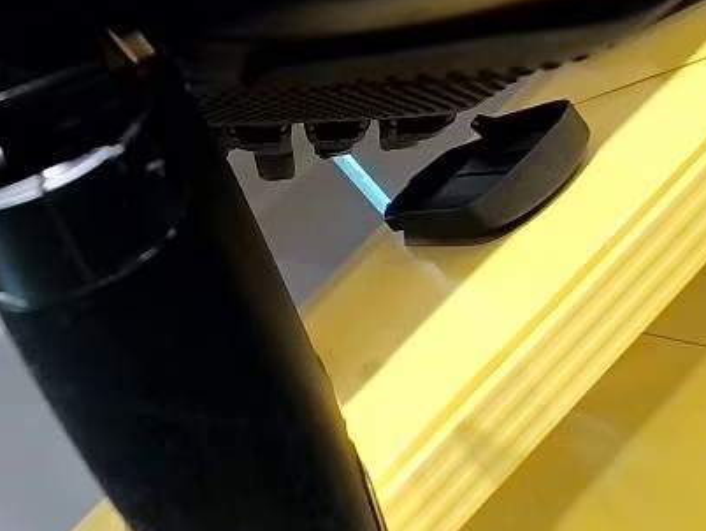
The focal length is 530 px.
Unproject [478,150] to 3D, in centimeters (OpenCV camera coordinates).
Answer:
(11.3, -10.6, 50.5)

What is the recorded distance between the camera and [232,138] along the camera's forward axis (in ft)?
0.338

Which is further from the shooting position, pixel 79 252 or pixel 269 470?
pixel 269 470

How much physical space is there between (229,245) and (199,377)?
0.016 meters

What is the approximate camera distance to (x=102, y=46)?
0.051 metres

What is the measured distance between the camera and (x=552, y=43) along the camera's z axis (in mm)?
62

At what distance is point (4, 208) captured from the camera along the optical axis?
49 millimetres

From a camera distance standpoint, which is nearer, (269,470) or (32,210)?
(32,210)

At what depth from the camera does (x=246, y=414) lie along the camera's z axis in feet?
0.215

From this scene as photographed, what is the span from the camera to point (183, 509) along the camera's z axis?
0.069m

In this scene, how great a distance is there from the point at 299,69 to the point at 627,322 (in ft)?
0.905

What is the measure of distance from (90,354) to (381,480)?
0.245m

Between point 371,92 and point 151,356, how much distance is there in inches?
1.73

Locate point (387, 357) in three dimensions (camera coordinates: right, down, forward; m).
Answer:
(0.023, 0.064, 0.383)

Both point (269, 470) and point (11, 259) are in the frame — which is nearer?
point (11, 259)

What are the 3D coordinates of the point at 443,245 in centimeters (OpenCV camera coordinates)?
(7.7, -1.9, 47.8)

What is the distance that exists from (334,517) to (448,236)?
0.387 m

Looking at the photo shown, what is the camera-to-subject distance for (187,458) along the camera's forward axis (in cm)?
6.4

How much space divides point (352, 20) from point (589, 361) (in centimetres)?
27.1

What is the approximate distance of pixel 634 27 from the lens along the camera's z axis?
2.56 inches

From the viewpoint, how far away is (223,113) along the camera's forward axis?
0.074 meters
